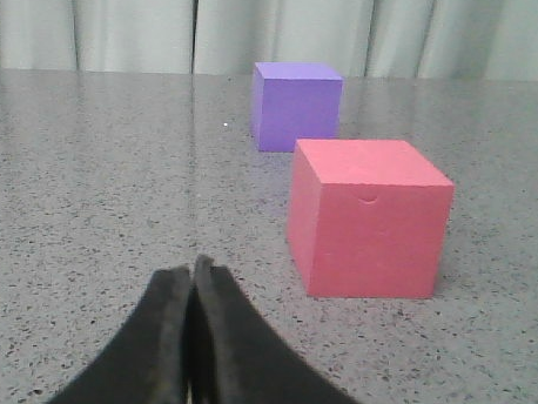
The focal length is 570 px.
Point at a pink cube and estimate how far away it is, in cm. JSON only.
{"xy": [370, 199], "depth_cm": 25.9}
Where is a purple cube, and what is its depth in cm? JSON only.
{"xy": [295, 95], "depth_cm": 44.7}
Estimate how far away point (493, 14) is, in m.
0.69
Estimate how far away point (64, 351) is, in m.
0.24
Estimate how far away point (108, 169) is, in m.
0.42
